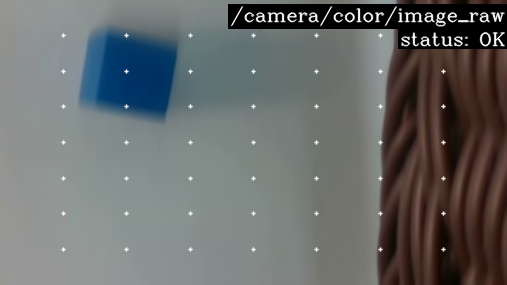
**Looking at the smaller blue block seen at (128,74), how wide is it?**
Approximately 3.7 cm.

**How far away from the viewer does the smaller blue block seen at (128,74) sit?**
The camera is 26.2 cm from the smaller blue block seen at (128,74).

